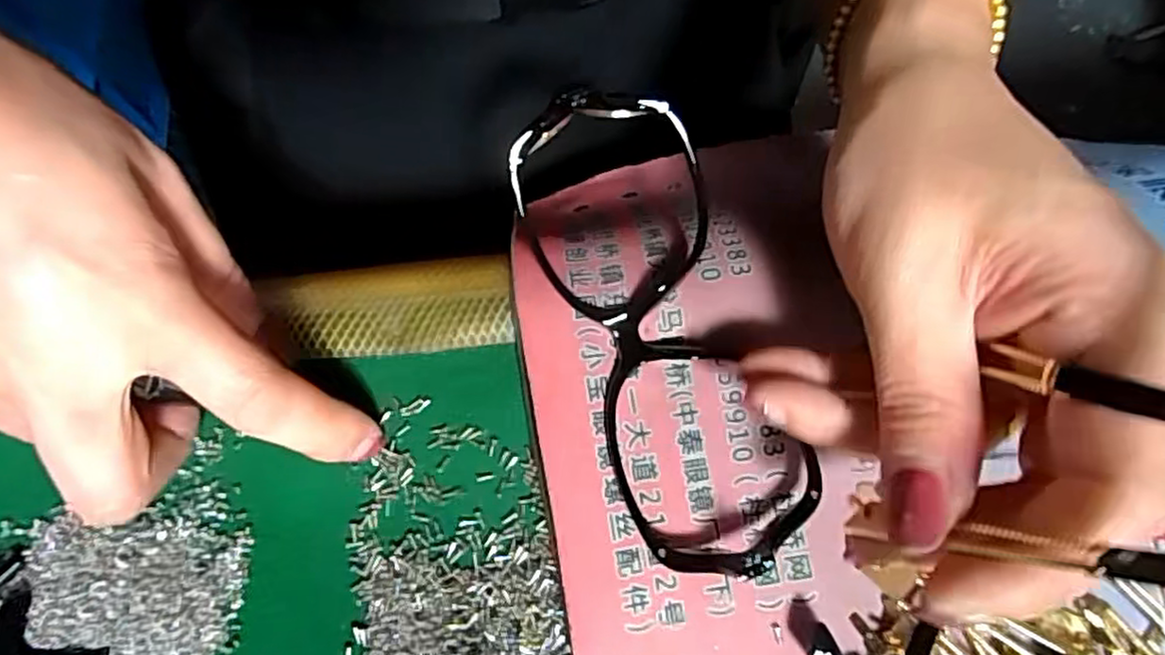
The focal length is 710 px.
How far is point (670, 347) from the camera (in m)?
0.21
